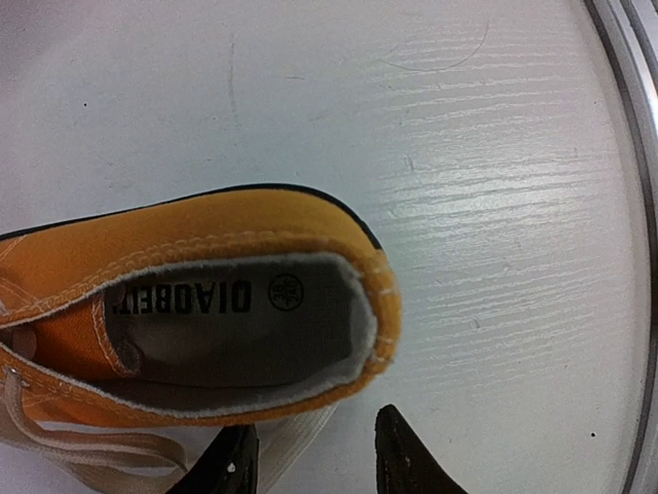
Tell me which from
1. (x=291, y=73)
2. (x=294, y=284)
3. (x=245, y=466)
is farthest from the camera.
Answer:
(x=291, y=73)

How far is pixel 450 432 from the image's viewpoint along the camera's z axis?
11.6 centimetres

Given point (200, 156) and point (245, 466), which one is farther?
point (200, 156)

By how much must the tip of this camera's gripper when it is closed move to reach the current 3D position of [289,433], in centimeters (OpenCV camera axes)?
(-1.2, 2.1, 2.5)

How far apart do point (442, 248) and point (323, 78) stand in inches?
2.94

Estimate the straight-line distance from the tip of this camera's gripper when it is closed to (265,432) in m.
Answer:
0.038

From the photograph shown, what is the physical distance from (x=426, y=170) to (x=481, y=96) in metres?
0.038

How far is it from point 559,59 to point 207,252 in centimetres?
15.4

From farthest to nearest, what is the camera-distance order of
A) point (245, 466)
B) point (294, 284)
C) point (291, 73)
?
point (291, 73)
point (294, 284)
point (245, 466)

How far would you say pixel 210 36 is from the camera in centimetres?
12.3

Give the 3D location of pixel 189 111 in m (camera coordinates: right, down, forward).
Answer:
(-0.051, -0.050, 0.124)

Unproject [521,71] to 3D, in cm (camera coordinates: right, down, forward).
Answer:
(8.1, -6.7, 11.3)

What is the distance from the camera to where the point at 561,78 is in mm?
111

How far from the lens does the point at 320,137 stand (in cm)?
12.0

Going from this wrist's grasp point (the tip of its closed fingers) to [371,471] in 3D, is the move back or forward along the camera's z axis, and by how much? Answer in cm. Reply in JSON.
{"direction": "forward", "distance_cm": 2.5}

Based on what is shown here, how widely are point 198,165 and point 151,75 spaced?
49 millimetres

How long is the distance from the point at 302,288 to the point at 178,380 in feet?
0.175

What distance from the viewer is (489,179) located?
11.5 cm

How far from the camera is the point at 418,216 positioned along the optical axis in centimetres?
11.7

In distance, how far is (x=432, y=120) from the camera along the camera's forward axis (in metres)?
0.116

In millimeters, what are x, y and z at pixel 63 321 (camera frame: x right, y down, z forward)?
(-80, 25, 87)

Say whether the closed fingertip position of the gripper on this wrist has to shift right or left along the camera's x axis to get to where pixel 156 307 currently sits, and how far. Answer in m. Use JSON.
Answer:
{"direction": "left", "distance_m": 0.055}

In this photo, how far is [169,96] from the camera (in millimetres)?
125

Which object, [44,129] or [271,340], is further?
[44,129]

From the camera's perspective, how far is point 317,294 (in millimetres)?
97

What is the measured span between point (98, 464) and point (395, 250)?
0.533 feet

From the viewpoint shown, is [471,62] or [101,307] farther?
[471,62]
